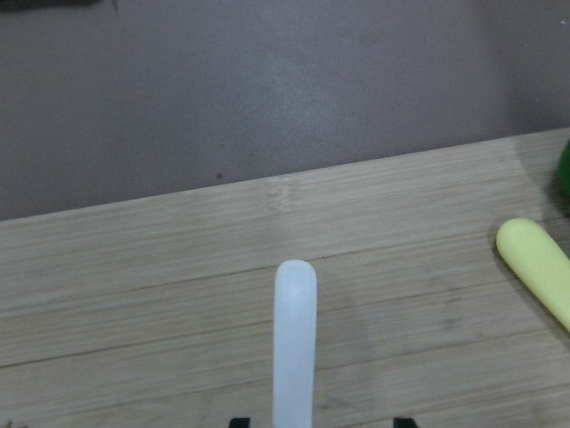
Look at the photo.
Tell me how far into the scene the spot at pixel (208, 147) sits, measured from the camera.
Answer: The spot at pixel (208, 147) sits about 0.213 m away.
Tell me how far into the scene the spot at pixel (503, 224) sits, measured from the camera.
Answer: The spot at pixel (503, 224) sits about 0.180 m away.
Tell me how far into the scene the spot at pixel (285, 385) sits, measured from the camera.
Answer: The spot at pixel (285, 385) sits about 0.155 m away.
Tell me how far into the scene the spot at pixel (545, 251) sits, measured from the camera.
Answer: The spot at pixel (545, 251) sits about 0.173 m away.
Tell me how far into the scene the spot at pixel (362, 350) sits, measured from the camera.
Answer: The spot at pixel (362, 350) sits about 0.172 m away.
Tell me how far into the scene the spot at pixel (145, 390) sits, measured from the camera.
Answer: The spot at pixel (145, 390) sits about 0.168 m away.
